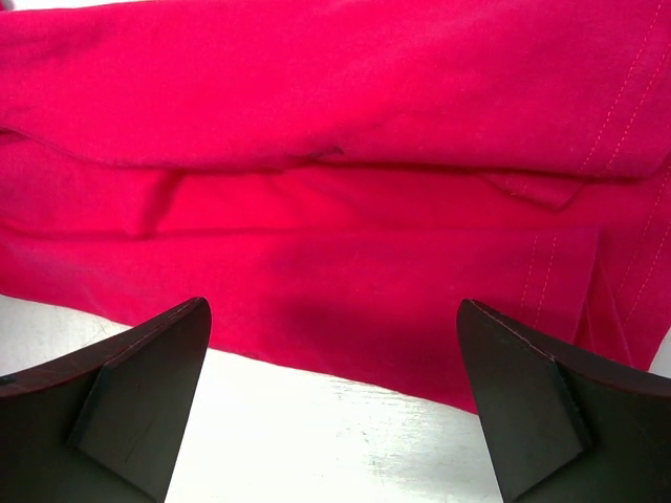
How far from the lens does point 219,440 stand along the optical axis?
21.4 cm

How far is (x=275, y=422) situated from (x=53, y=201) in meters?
0.17

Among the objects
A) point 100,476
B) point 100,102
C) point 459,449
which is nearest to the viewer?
point 100,476

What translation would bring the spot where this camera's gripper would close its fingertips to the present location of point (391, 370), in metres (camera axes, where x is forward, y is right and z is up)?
(0.033, 0.029, -0.034)

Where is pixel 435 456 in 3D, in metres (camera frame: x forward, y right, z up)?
(0.181, 0.045, -0.091)

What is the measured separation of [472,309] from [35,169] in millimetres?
245

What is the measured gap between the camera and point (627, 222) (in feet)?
0.51

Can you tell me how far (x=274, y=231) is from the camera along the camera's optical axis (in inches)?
7.68

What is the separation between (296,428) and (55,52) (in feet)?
0.75

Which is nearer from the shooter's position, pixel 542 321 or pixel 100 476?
pixel 100 476

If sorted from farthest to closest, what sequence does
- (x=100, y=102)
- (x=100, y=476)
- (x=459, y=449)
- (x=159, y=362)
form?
1. (x=100, y=102)
2. (x=459, y=449)
3. (x=159, y=362)
4. (x=100, y=476)

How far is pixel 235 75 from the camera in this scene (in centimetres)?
18.2

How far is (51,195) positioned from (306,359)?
6.81 inches

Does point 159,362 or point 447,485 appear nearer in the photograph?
point 159,362

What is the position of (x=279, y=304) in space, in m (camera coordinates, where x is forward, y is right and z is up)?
(0.194, -0.025, -0.026)

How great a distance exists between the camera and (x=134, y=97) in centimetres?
20.0

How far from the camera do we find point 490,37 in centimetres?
14.1

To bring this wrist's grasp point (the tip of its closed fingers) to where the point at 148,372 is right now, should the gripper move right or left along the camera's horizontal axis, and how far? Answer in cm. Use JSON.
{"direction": "left", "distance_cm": 4.3}

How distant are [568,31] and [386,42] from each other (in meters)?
0.06

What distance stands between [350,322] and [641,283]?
0.376 ft

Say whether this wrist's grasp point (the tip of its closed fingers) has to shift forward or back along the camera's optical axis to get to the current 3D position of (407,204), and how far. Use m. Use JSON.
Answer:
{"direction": "forward", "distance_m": 0.029}

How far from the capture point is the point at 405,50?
15.2 cm

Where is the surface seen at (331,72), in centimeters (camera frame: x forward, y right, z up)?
(16.4, -0.1, 7.1)

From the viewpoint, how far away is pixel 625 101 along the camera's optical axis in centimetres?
13.2

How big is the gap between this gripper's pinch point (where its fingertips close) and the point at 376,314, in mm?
41

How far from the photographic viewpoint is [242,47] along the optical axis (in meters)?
0.18

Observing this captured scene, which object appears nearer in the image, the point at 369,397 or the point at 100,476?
the point at 100,476
